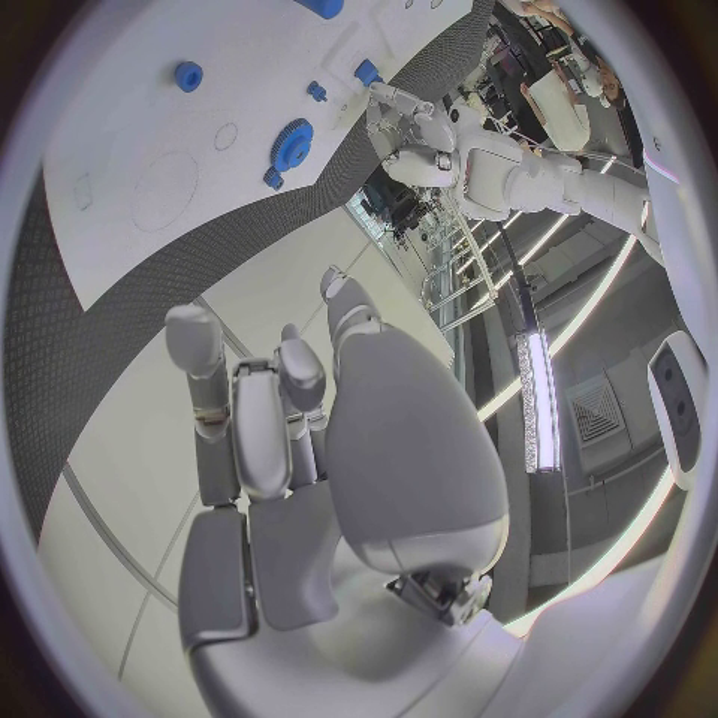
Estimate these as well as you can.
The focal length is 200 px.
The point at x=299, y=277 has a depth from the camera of 48.1 inches.
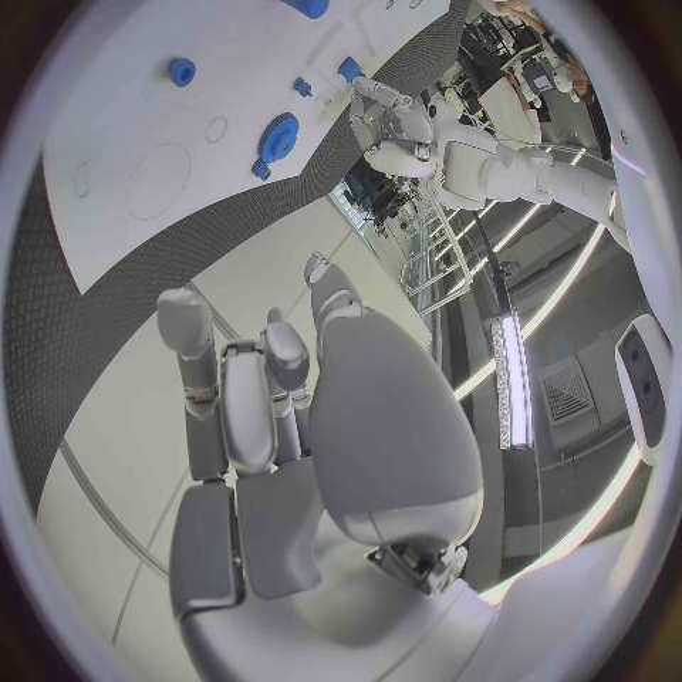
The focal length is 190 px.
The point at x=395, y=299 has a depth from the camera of 58.4 inches.
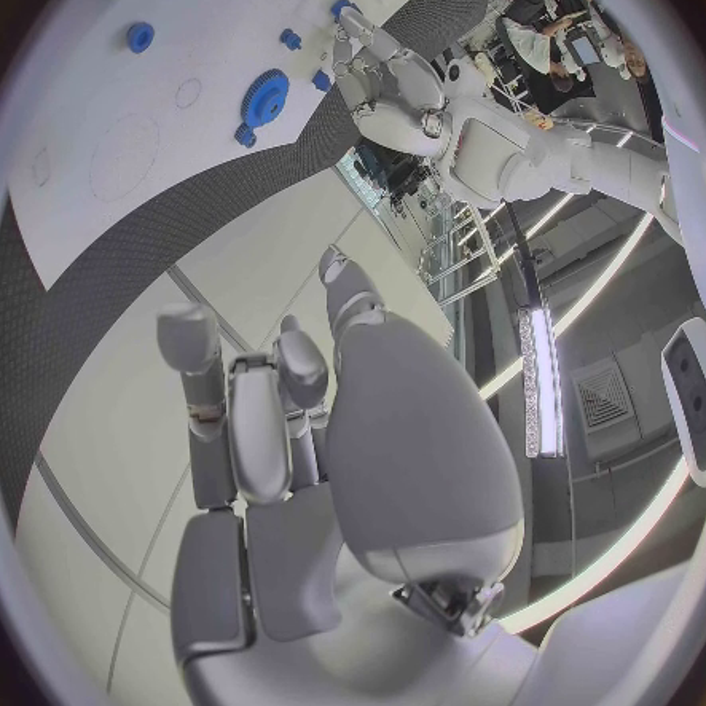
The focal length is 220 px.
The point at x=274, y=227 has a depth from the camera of 43.8 inches.
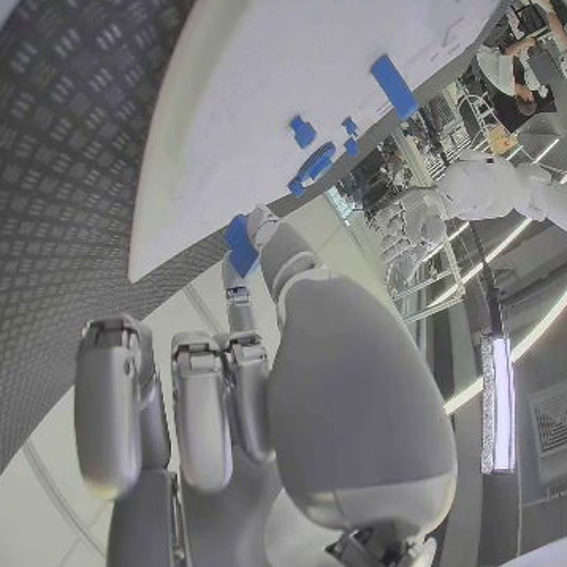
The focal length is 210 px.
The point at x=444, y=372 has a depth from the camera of 91.3 inches.
